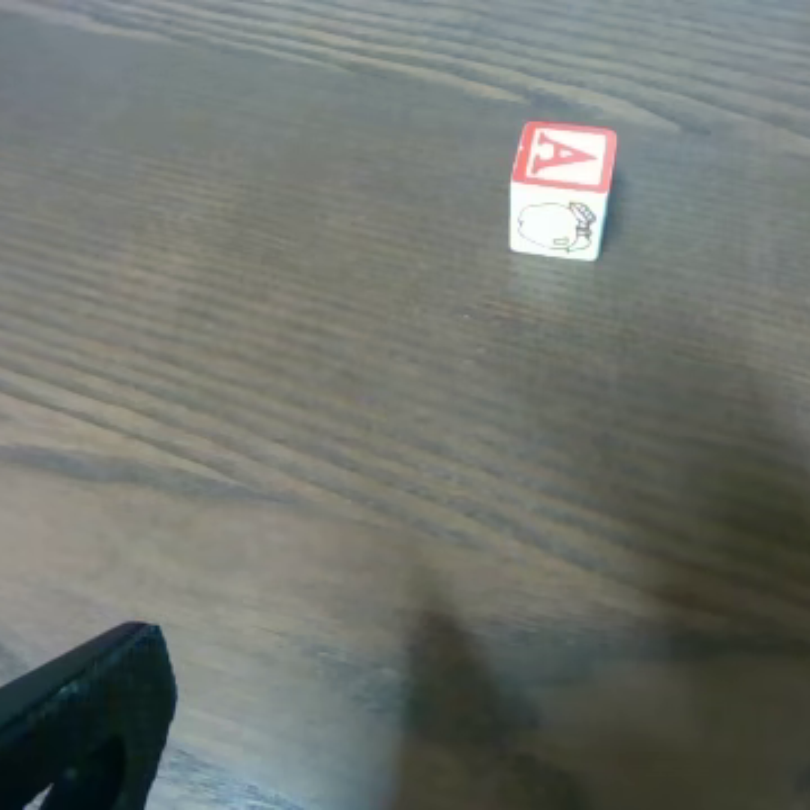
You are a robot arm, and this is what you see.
| the cube @ column 563, row 176 left-right relation to gripper | right |
| the cube @ column 563, row 176 forward distance from tips along the gripper's pointing direction | 16.2 cm |
| the cube @ column 563, row 176 up/down offset (gripper frame) | up by 3.7 cm |
